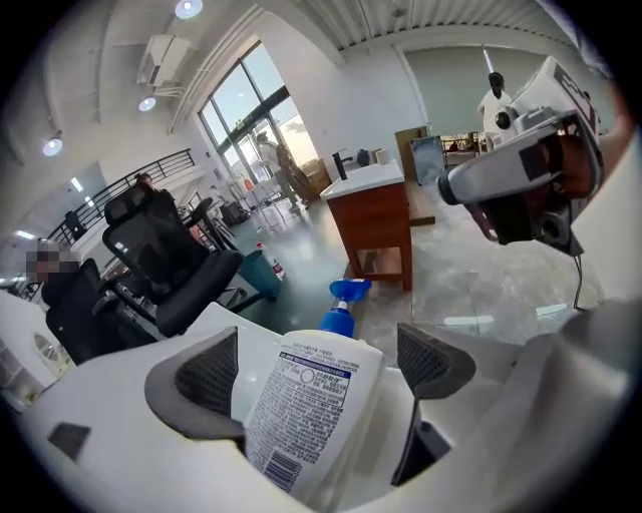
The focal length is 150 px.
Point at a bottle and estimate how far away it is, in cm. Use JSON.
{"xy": [273, 261], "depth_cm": 117.6}
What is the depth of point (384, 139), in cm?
262.3
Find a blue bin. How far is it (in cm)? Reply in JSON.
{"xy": [255, 270], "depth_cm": 93.6}
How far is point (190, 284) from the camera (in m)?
0.645
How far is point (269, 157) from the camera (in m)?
2.479
